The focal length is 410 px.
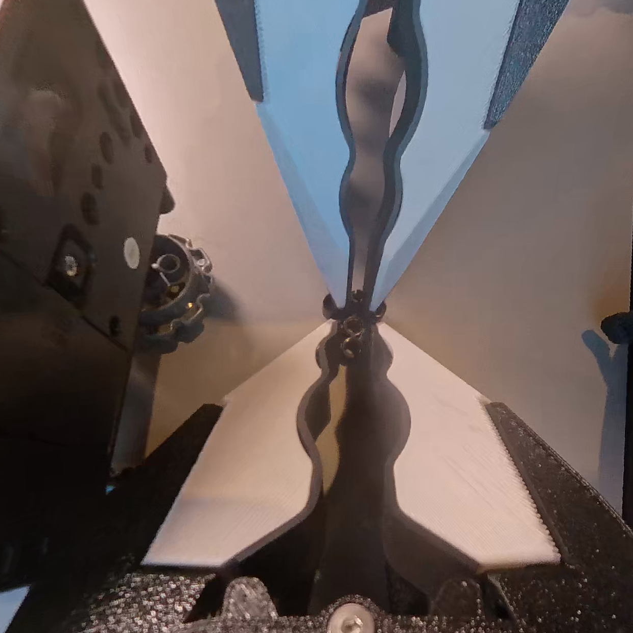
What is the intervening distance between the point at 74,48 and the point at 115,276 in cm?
4.3

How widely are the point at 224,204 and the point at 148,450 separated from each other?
3.83 inches

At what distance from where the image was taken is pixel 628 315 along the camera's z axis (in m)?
0.142

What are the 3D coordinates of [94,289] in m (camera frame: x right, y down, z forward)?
(-0.046, -0.004, 0.093)

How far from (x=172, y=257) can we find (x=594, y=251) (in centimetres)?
17.2

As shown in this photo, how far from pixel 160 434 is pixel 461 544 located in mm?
111

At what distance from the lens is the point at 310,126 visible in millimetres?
116

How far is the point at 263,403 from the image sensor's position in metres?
0.097

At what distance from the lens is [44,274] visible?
79 mm

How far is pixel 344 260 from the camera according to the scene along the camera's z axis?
0.133 metres

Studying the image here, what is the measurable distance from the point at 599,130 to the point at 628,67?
0.047m

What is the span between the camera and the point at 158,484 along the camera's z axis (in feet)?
0.251

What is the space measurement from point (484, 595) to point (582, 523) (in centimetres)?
2.2

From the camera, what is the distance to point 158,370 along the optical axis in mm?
150

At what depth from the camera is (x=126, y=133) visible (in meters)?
0.109

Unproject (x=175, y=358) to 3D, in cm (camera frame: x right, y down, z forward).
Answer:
(-4.9, 1.7, 15.2)

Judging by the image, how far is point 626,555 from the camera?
5.5cm

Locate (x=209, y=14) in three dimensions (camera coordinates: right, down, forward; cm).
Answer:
(-4.5, -13.1, 21.1)
